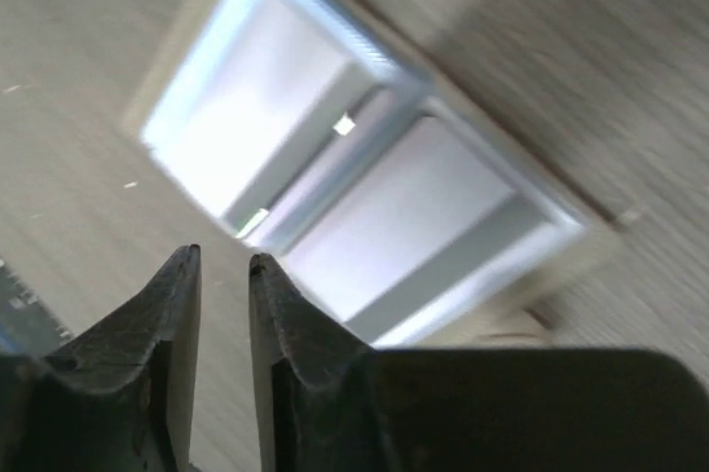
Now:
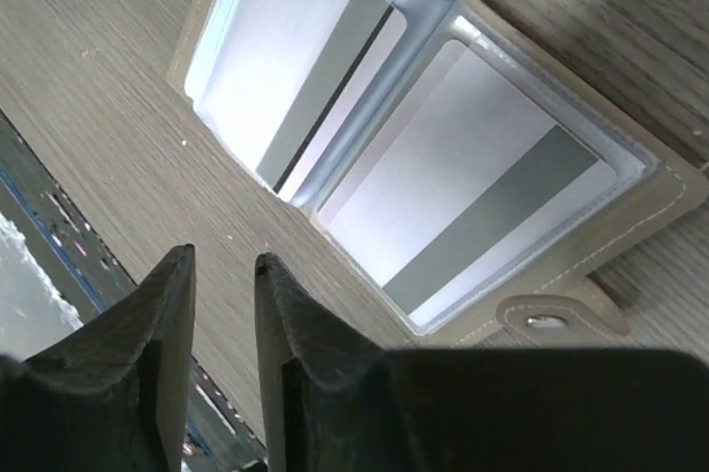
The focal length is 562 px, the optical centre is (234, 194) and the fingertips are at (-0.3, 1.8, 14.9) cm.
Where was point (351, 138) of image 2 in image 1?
[323, 194]
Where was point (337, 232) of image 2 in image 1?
[302, 273]
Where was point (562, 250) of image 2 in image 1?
[506, 289]
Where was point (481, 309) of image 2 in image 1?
[433, 337]
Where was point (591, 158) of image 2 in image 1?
[539, 218]
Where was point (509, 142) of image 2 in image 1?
[469, 203]
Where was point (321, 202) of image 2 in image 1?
[287, 247]
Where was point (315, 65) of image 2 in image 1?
[296, 127]
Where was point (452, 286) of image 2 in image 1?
[411, 320]
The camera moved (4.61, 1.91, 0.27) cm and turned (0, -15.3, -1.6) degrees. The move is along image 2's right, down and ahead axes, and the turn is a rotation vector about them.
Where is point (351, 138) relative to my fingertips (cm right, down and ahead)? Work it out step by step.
Match in image 1: (323, 194)
Lens distortion: small
Without the rotation = (323, 194) rotated by (0, 15.3, 1.6) degrees = (488, 199)
Parallax in x = 488 − 351 = 137 px
Pixels from centre = 488 − 234 = 254 px
Depth = (focal length × move right − pixels from centre × move ahead) ÷ parallax = (562 × 4.61 − 254 × 0.27) ÷ 137 = (2590.82 − 68.58) ÷ 137 = 2522.24 ÷ 137 = 18.4 cm
Right of the camera = (x − centre x) × depth ÷ focal length = (351 − 234) × 18.4 ÷ 562 = 3.8 cm
Down from the camera = (y − centre y) × depth ÷ focal length = (138 − 194) × 18.4 ÷ 562 = -1.8 cm
From the fingertips = (right, down, depth) − fingertips = (3.8, -1.8, 18.4) − (-0.3, 1.8, 14.9) = (4.1, -3.6, 3.5) cm
Is that point where the fingertips would close? no
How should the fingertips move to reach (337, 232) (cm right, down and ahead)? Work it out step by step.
Match in image 1: (302, 273)
Lens distortion: small
Without the rotation = (302, 273) rotated by (0, 15.3, 1.6) degrees = (461, 283)
Parallax in x = 461 − 337 = 124 px
Pixels from centre = 461 − 234 = 227 px
Depth = (focal length × move right − pixels from centre × move ahead) ÷ parallax = (562 × 4.61 − 227 × 0.27) ÷ 124 = (2590.82 − 61.29) ÷ 124 = 2529.53 ÷ 124 = 20.4 cm
Right of the camera = (x − centre x) × depth ÷ focal length = (337 − 234) × 20.4 ÷ 562 = 3.7 cm
Down from the camera = (y − centre y) × depth ÷ focal length = (232 − 194) × 20.4 ÷ 562 = 1.4 cm
From the fingertips = (right, down, depth) − fingertips = (3.7, 1.4, 20.4) − (-0.3, 1.8, 14.9) = (4.0, -0.4, 5.5) cm
Is that point where the fingertips would close? no
